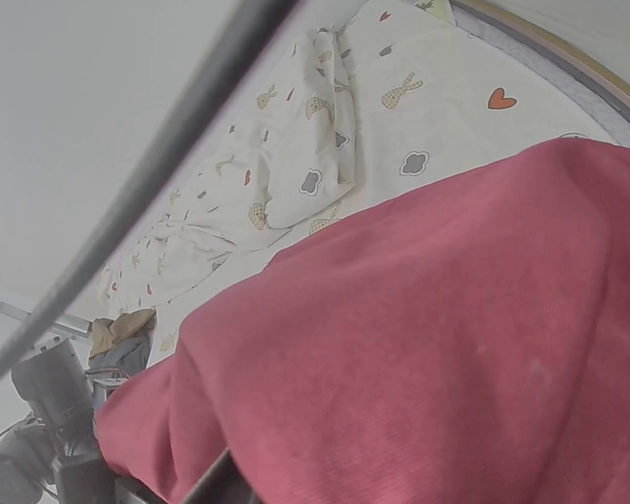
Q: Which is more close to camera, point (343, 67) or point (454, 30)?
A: point (454, 30)
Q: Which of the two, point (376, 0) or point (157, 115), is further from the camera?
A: point (157, 115)
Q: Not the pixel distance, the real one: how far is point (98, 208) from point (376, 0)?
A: 139.0 cm
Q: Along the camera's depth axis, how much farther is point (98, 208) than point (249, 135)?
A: 39.4 cm
